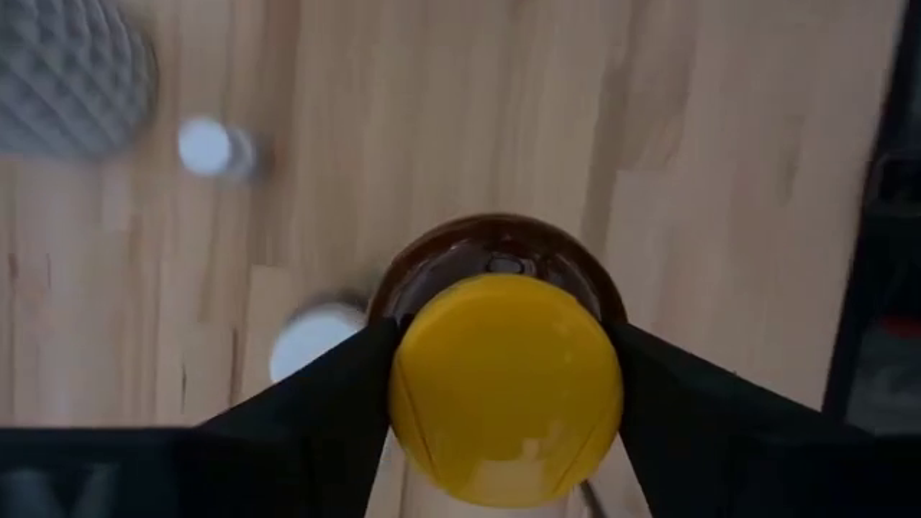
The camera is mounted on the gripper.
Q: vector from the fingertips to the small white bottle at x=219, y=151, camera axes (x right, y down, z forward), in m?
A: (-0.163, -0.089, 0.180)
